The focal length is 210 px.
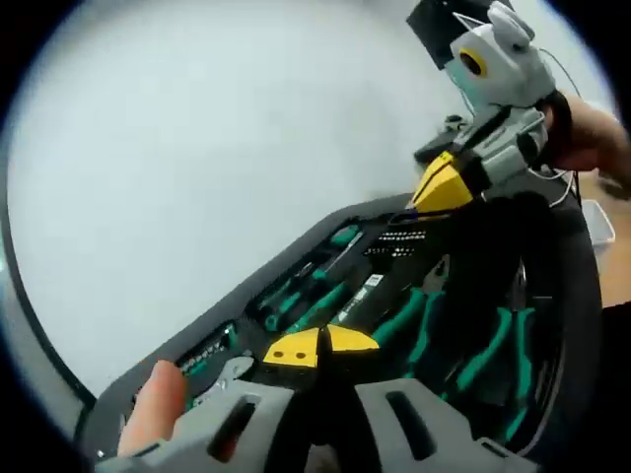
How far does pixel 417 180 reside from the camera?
3.443ft

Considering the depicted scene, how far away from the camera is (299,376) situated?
0.063 meters

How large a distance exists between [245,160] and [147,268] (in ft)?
1.397

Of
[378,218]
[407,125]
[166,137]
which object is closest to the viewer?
[378,218]

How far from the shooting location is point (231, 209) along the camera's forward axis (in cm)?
55.2

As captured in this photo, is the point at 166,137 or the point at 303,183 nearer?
the point at 166,137

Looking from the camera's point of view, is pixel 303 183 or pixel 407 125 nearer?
pixel 303 183

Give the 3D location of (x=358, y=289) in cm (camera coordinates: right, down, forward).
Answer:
(4.1, 5.7, 21.8)

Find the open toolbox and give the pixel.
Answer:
[258,284]

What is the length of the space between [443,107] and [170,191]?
1995 millimetres

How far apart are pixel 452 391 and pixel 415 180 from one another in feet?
3.726

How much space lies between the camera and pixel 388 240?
0.909ft

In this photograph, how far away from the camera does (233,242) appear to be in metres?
0.556

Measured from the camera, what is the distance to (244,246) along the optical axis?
574 mm

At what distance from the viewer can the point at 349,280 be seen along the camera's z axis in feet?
0.798

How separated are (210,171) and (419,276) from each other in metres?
0.569

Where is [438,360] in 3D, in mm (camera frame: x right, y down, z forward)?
(73, 77, 98)

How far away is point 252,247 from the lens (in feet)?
1.930
